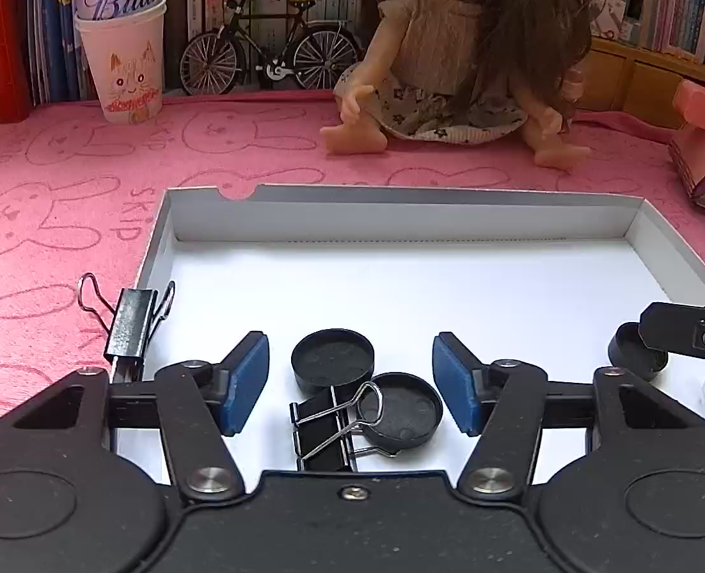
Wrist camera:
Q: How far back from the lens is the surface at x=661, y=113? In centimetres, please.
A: ~44 cm
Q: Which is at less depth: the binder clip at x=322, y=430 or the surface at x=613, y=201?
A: The binder clip at x=322, y=430
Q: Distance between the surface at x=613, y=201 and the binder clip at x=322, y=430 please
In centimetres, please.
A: ~23 cm
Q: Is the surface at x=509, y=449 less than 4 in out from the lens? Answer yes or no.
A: Yes
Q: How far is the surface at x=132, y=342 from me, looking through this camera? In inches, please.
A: ~6 in
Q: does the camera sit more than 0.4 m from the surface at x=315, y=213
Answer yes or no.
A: No
